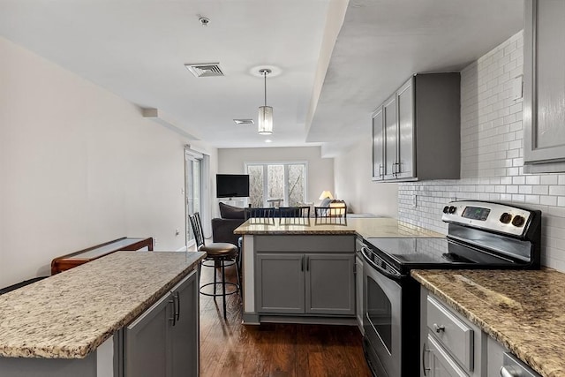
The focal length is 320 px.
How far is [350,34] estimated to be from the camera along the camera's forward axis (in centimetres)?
159

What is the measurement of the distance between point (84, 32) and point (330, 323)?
9.78ft

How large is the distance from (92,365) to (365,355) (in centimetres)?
199

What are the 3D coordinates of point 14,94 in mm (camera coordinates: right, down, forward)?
(-1985, -693, 2355)

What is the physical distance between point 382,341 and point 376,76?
67.1 inches

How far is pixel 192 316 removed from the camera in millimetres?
1691

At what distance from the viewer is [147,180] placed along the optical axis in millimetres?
4551

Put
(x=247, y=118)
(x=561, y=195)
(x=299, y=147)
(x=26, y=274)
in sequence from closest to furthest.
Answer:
(x=561, y=195)
(x=26, y=274)
(x=247, y=118)
(x=299, y=147)

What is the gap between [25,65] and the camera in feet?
8.04

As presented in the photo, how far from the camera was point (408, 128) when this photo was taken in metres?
2.28

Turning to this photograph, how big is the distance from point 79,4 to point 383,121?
2.39m

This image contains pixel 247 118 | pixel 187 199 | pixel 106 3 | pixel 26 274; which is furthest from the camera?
pixel 187 199

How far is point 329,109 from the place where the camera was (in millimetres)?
3158

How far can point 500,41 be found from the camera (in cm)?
171

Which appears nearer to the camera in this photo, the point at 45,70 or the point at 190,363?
the point at 190,363

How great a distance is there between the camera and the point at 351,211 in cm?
683

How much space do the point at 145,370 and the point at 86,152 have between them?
2711 millimetres

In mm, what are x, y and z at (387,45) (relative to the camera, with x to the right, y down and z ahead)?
(572, -775, 1723)

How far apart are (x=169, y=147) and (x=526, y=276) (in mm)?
5127

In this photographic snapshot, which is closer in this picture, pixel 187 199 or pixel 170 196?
pixel 170 196

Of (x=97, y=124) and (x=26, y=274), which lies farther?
(x=97, y=124)

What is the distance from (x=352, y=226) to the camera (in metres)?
3.04

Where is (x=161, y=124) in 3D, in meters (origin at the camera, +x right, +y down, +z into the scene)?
(-1.89, -0.99, 4.94)
